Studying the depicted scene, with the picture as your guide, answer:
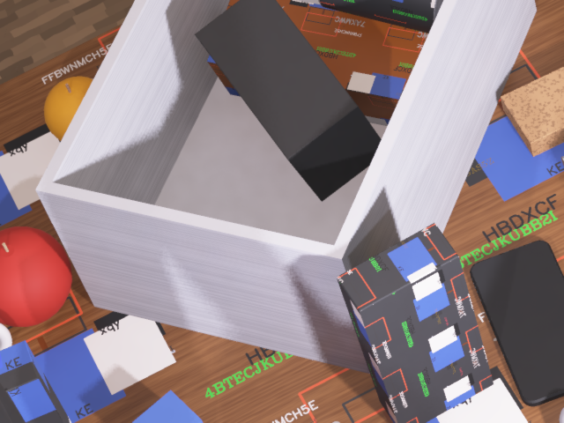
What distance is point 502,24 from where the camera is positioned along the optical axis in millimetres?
2026

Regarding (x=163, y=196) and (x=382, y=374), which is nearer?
(x=382, y=374)

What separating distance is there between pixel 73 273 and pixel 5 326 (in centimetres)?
7.2

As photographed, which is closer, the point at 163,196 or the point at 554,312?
the point at 554,312

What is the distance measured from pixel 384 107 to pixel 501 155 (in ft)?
0.345

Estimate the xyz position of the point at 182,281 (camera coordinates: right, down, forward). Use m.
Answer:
(-0.078, 0.055, 1.922)

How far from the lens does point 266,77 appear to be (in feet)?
6.341

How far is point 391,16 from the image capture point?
1982mm

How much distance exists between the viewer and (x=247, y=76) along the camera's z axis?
1.939m

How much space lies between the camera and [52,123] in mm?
2094

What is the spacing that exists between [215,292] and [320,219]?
14.8cm

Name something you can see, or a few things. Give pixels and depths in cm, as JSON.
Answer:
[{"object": "phone", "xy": [526, 316], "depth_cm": 192.1}]

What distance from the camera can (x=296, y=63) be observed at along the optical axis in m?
1.929

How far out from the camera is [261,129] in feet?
6.858

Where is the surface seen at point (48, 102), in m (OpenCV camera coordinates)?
(-0.201, -0.094, 2.096)

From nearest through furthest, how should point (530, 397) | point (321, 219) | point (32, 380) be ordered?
point (32, 380) → point (530, 397) → point (321, 219)

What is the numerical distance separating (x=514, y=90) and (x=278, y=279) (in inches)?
12.07

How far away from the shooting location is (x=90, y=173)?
1.946m
